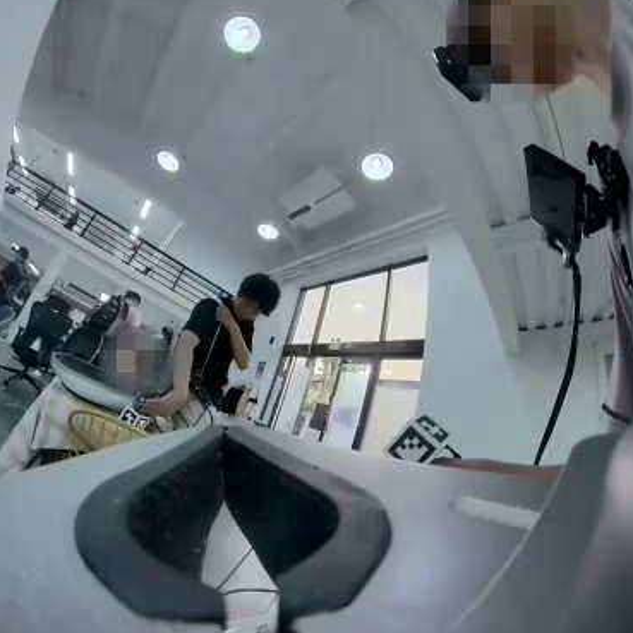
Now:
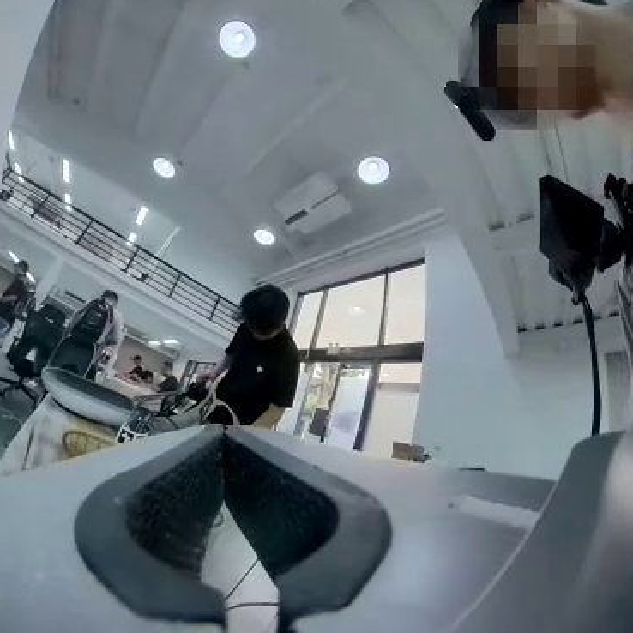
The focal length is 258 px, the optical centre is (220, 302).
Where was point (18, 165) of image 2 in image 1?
[22, 158]
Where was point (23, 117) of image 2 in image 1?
[27, 111]
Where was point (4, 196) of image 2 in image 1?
[9, 189]
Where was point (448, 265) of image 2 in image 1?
[450, 262]
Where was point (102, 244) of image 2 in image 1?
[105, 237]
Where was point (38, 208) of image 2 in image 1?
[43, 200]
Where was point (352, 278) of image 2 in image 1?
[355, 275]
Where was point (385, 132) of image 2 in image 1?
[387, 128]
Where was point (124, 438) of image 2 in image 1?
[127, 417]
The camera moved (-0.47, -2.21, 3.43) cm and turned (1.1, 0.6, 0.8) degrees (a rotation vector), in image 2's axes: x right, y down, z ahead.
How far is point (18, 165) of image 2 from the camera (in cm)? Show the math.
In image 1: (22, 158)
Lens distortion: too large to triangulate
Estimated depth ≈ 545.9 cm
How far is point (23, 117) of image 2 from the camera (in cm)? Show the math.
In image 1: (27, 111)
Lens distortion: too large to triangulate
Estimated depth ≈ 479.6 cm
